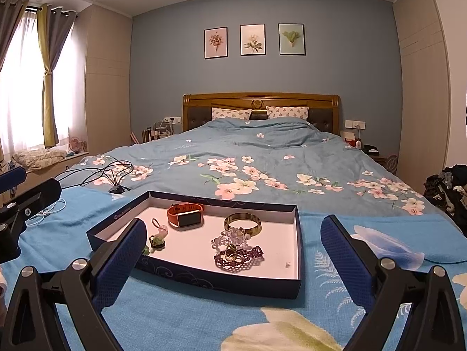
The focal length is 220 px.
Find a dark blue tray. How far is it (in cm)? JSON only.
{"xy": [217, 280], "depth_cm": 20.7}
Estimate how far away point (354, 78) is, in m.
2.000
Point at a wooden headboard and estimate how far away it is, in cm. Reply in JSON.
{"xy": [261, 105], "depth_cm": 225.8}
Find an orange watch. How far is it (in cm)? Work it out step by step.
Pixel: (185, 214)
Opposite edges: (167, 217), (203, 214)
Size in the image = sqrt((203 - 167)^2 + (217 - 214)^2) = 36 px
Real size: about 6.2 cm
Distance from the camera = focal length * real size / size in the image = 220 * 6.2 / 36 = 37.9 cm
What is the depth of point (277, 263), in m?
0.259
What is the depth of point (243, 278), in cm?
19.9
